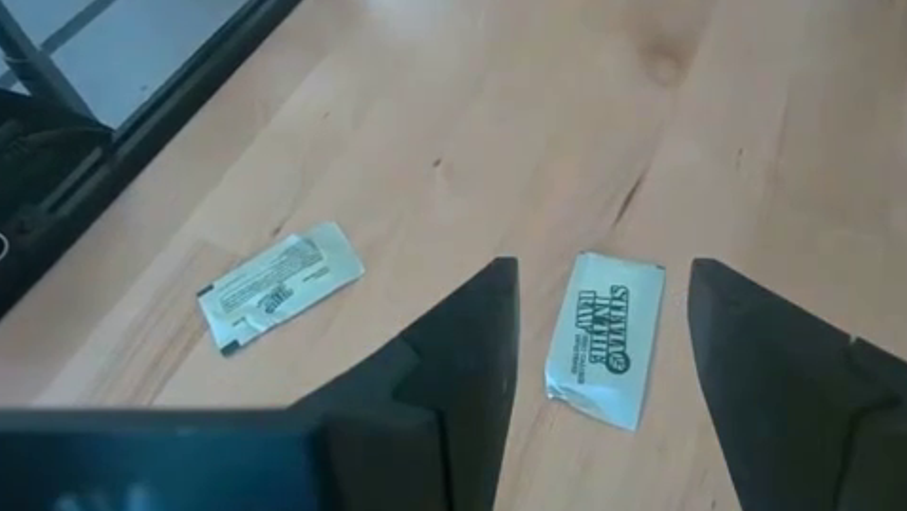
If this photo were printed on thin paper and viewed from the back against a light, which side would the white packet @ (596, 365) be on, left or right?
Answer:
left
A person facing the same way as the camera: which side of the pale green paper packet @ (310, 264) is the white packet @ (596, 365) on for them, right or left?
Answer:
right
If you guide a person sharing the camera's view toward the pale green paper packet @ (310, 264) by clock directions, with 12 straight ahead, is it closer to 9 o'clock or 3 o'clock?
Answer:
9 o'clock
